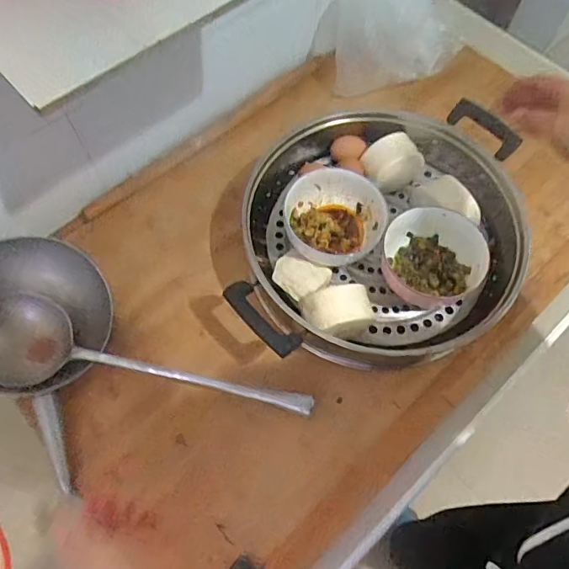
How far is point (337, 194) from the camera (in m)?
0.621
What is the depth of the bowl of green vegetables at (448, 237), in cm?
64.2
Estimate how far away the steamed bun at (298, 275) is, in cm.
64.4
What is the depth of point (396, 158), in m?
0.674
